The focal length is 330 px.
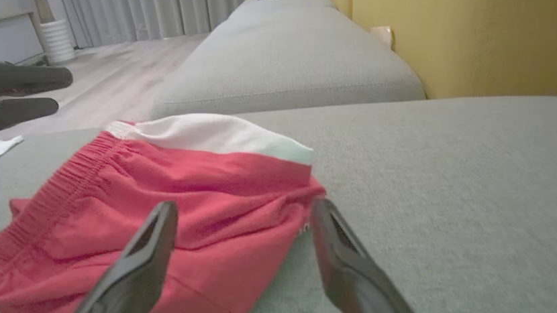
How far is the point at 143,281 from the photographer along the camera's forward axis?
0.07m

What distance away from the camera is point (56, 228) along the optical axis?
153mm

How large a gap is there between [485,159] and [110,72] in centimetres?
280.9

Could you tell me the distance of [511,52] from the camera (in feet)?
1.84

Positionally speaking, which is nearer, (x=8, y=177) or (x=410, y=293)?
(x=410, y=293)

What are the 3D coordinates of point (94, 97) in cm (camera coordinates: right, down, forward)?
(-113.9, -37.0, 196.1)

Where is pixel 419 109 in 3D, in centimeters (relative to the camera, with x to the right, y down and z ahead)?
(16.4, -5.4, 41.5)

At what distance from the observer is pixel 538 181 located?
269 millimetres

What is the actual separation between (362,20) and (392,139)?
116.1 cm

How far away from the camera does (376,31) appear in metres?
1.04

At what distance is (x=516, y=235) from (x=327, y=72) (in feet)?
1.67

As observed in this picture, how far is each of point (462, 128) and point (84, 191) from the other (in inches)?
13.76

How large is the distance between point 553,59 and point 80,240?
68.4 centimetres

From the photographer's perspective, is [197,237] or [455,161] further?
[455,161]

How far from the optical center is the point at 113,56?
123.75 inches

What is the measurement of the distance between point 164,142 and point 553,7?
0.60 m

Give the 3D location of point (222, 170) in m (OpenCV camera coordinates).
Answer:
(-0.033, 0.008, 0.190)

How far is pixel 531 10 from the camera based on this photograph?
527 mm

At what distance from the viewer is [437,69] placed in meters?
0.68

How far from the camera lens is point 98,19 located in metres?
3.70

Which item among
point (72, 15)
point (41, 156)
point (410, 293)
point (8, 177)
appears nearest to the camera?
point (410, 293)

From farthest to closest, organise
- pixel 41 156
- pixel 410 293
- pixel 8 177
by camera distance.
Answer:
pixel 41 156 → pixel 8 177 → pixel 410 293

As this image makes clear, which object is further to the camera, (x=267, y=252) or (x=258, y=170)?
(x=258, y=170)
